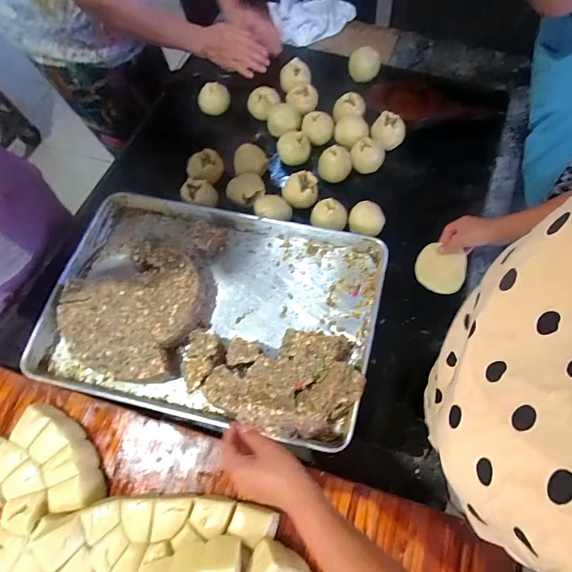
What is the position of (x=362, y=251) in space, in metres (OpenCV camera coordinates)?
(0.165, -0.068, 0.730)

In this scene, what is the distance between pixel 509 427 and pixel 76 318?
27.83 inches

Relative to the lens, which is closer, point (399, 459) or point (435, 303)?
point (399, 459)

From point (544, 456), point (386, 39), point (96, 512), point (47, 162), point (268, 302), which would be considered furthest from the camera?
point (47, 162)

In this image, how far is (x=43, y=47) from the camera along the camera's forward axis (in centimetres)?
95.4

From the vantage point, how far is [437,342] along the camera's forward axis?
2.102 ft

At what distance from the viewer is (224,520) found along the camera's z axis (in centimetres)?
51.2

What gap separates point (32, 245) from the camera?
839 millimetres

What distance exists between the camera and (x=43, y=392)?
0.664 m

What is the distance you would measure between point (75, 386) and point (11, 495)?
17.4 centimetres

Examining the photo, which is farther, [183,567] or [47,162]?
[47,162]

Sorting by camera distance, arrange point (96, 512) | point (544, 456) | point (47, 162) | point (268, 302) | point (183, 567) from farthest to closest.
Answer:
1. point (47, 162)
2. point (268, 302)
3. point (96, 512)
4. point (183, 567)
5. point (544, 456)

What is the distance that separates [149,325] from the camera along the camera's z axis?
26.85 inches

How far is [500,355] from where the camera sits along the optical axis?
0.273m

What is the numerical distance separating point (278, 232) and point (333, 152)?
8.43 inches

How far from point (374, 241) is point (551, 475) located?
0.545m

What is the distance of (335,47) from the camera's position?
3.395ft

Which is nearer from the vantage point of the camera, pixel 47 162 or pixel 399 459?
pixel 399 459

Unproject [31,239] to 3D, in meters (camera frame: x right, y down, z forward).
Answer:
(-0.533, -0.094, 0.850)

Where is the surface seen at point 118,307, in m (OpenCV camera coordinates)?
(-0.301, 0.045, 0.703)

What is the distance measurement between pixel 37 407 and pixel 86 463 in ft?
0.425

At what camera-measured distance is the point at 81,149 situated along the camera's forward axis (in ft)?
6.449

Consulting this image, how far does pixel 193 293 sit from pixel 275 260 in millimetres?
178
